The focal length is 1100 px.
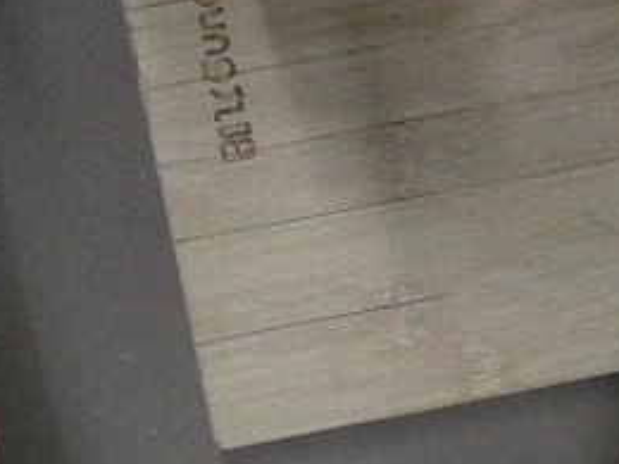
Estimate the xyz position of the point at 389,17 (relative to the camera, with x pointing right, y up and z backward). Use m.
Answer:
(0.023, 0.062, -0.325)

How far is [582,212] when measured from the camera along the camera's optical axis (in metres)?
0.33

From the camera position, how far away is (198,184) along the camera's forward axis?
0.32m

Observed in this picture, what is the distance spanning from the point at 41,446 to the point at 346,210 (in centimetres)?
12.1

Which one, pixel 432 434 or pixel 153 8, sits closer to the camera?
pixel 153 8

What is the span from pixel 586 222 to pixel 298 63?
0.10 m

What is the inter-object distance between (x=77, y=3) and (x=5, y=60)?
27 millimetres

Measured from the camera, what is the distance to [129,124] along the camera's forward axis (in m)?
0.34

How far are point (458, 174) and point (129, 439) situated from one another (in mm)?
130

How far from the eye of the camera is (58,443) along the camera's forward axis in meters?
0.34

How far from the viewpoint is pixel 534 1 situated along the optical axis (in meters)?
0.33

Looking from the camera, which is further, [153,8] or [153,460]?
[153,460]

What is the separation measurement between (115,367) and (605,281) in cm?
15.3

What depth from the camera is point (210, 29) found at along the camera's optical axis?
32.3 centimetres

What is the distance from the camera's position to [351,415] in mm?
330

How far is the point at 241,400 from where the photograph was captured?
0.33 m

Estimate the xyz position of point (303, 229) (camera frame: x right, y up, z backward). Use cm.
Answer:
(-0.2, 0.1, -32.7)

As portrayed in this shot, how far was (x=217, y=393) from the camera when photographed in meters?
0.33

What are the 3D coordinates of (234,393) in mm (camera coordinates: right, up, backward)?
(-23, -49, -327)

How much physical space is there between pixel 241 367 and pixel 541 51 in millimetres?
129

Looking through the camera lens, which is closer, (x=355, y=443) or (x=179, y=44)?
(x=179, y=44)
